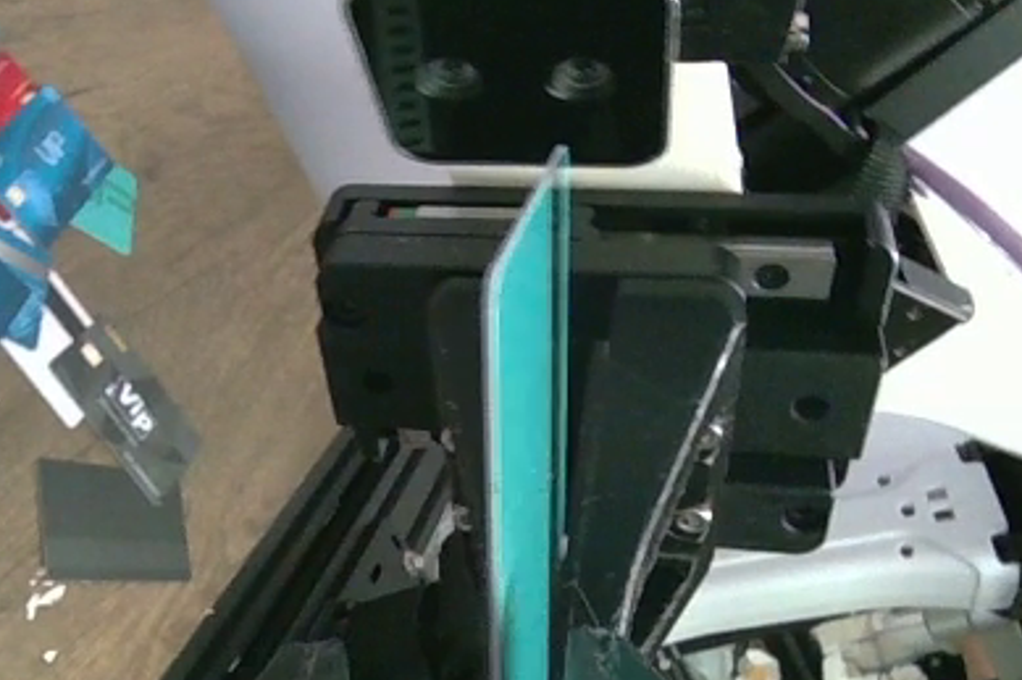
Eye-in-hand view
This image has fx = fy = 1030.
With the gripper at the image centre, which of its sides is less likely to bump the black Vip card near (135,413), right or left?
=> right
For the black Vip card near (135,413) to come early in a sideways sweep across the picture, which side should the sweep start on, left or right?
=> left
